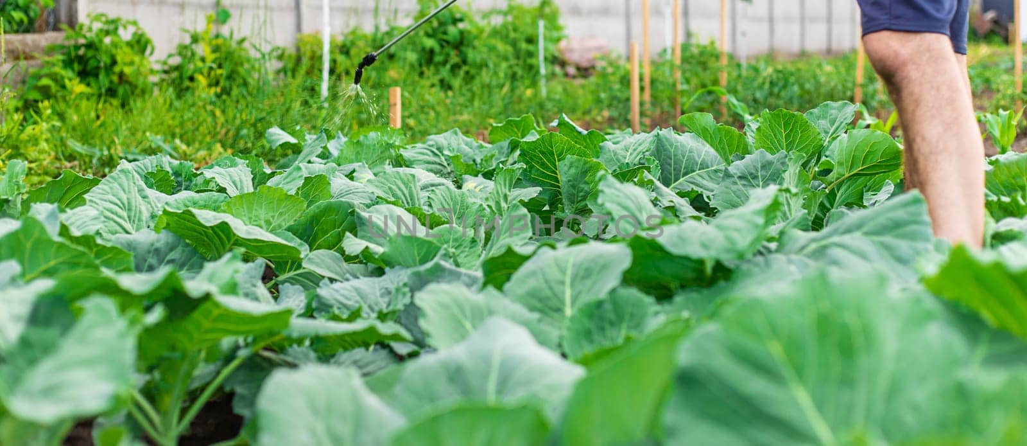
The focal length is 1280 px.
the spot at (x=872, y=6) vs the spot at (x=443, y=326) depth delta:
35cm.
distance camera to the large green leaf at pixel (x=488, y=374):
137cm.
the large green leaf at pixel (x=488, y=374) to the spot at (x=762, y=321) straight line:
30cm.
